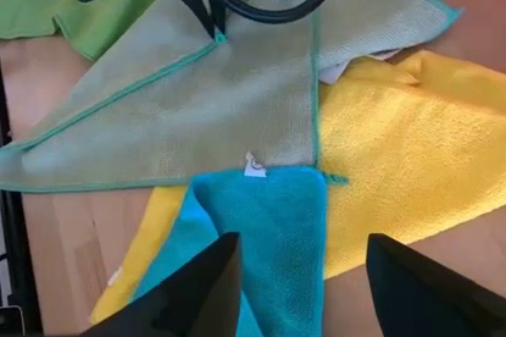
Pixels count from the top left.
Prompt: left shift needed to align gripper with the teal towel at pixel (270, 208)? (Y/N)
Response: Y

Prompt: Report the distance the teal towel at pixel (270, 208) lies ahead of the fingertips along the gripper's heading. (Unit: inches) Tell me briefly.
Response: Approx. 8.1 in.

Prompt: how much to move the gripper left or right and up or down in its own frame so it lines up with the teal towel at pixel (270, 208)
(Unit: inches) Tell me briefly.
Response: Go 0.6 in to the left and 3.2 in down.

